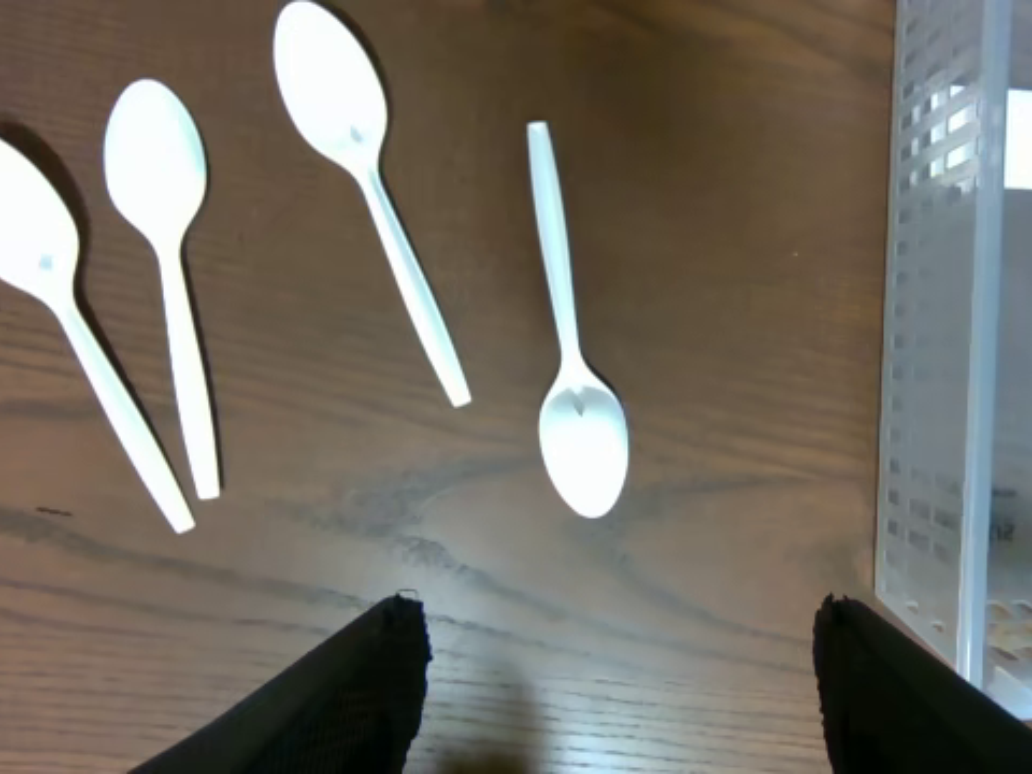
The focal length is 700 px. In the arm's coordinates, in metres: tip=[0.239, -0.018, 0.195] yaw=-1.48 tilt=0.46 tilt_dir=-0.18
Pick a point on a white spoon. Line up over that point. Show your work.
White spoon: at (581, 428)
Where the gripper would land: (546, 459)
Gap right in the picture ≈ 0.014 m
Gap up in the picture ≈ 0.014 m
Picture right, in the arm's axes = (cos(yaw), sin(yaw)) = (cos(-1.48), sin(-1.48)) = (0.091, -0.996)
Picture up, in the arm's axes = (-sin(yaw), cos(yaw)) = (0.996, 0.091)
Move = gap right × picture right + gap up × picture up = 0.014 × (0.091, -0.996) + 0.014 × (0.996, 0.091) = (0.015, -0.013) m
Target = tip + move = (0.239, -0.018) + (0.015, -0.013) = (0.254, -0.031) m
Distance to move = √(0.015² + (-0.013)²) = 0.01985 m
Lined up before moving (within 0.02 m)? 0.01985 < 0.02, so yes
